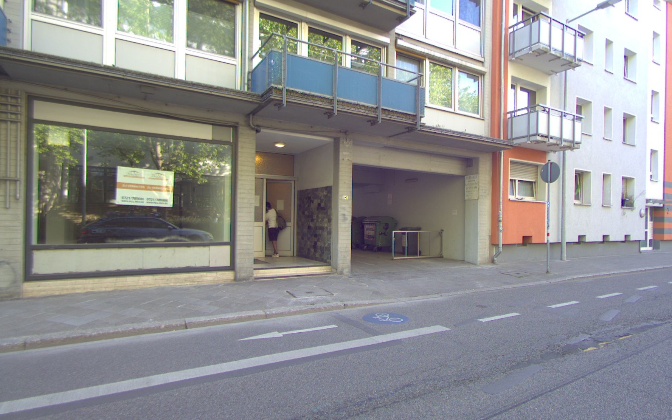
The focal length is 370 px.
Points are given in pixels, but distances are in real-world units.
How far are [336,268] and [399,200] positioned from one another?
6.99 m

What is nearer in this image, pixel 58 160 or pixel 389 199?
pixel 58 160

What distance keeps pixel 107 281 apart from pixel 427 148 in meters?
8.69

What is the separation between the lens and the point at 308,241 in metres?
10.6

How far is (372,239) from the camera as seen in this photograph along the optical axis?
50.3 feet

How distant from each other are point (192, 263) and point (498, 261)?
9.46 meters

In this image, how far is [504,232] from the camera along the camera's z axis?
41.0ft

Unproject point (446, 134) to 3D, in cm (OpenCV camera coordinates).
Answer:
(300, -198, 1015)

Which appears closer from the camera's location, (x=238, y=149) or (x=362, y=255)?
(x=238, y=149)

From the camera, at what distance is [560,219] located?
13.9m

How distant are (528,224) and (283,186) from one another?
28.7ft

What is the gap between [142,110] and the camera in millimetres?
7337

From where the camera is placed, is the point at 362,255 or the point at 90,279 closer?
the point at 90,279

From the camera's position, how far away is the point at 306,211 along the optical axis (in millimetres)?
10910

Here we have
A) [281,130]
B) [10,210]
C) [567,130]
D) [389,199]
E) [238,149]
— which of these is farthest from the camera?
[389,199]

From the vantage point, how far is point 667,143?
19.1m

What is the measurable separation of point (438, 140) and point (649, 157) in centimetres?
1485

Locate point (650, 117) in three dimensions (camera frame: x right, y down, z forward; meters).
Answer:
(15.70, -4.44, 18.61)

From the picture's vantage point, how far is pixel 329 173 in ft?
31.9

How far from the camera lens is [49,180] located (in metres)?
10.7

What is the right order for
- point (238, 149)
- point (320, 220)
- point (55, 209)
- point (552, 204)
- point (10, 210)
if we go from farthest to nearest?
1. point (552, 204)
2. point (55, 209)
3. point (320, 220)
4. point (238, 149)
5. point (10, 210)

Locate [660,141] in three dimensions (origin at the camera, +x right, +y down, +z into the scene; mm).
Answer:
(16385, -3332, 18779)

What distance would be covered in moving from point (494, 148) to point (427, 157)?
224 cm
